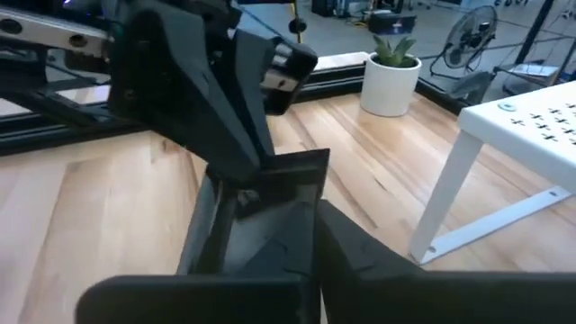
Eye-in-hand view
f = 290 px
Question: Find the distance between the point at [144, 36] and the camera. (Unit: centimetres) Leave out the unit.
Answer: 11.8

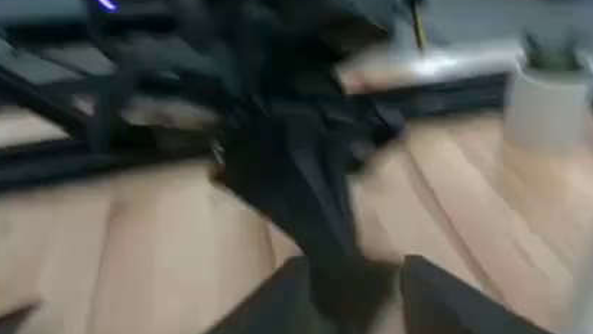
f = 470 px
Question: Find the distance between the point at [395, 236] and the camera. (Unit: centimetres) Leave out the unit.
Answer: 37.4

